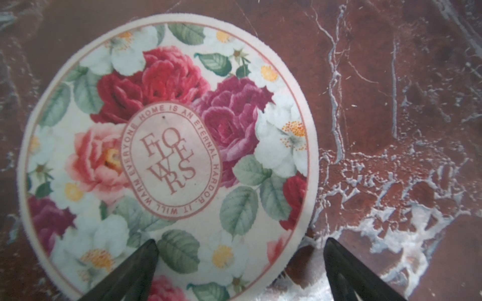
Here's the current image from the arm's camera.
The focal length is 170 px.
the rose coaster @ (167, 156) z distance from camera	10.4cm
the rose coaster @ (167, 156) alignment move from the gripper's centerline	left by 4.5cm / up by 3.8cm
